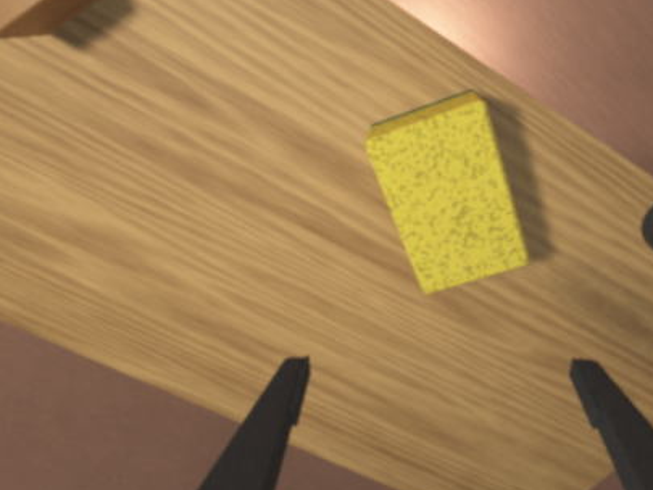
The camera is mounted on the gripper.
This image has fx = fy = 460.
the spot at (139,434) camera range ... 0.443 m.
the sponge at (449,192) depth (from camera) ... 0.253 m.
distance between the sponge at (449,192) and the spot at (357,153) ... 0.069 m.
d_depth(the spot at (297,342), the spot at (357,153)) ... 0.078 m.
